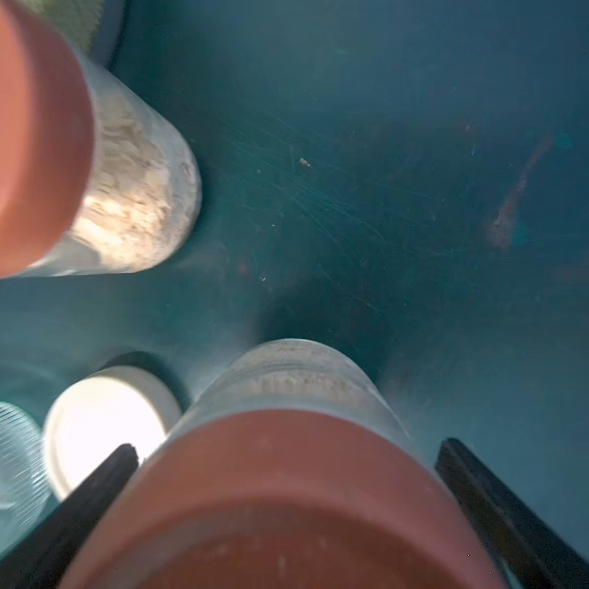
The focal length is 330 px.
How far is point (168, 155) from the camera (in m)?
0.156
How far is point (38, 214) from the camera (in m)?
0.097
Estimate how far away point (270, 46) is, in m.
0.185
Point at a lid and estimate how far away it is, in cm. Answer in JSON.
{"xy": [118, 408], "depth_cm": 18.3}
